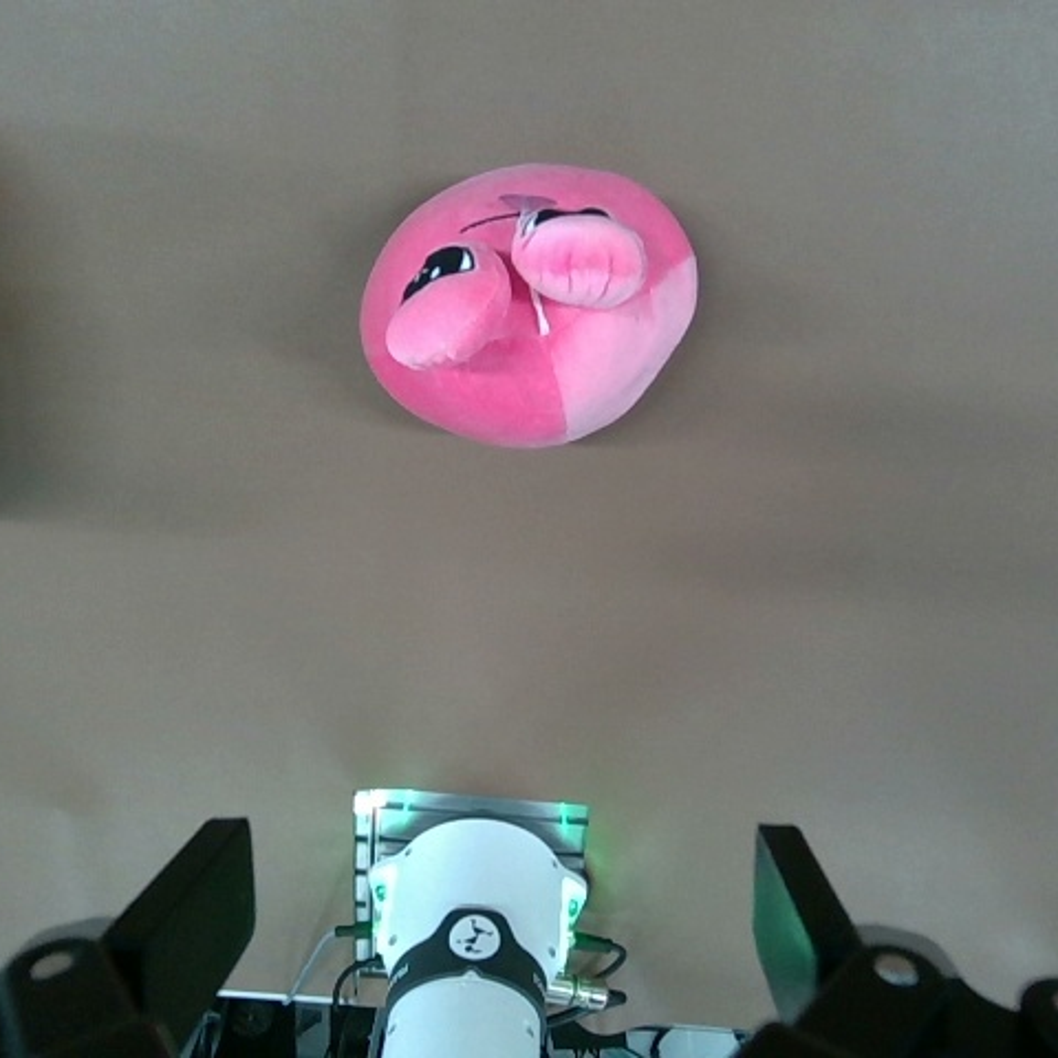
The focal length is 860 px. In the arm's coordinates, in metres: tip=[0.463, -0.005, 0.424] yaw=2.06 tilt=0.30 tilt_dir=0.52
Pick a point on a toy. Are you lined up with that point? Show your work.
Toy: at (532, 296)
Going straight down, the gripper lands at: (536, 422)
Offset right in the image ≈ 0.000 m
Offset up in the image ≈ 0.066 m
Image right, in the arm's axes = (cos(yaw), sin(yaw)) = (cos(2.06), sin(2.06)) = (-0.470, 0.883)
Image up, in the arm's axes = (-sin(yaw), cos(yaw)) = (-0.883, -0.470)
Move = offset right · image right + offset up · image up = 0.000 · (-0.470, 0.883) + 0.066 · (-0.883, -0.470) = (-0.058, -0.031) m
New position = tip + move = (0.463, -0.005) + (-0.058, -0.031) = (0.405, -0.036) m
Distance to move = √((-0.058)² + (-0.031)²) = 0.066 m
Lined up (within 0.02 m)? 0.066 ≥ 0.02, so no
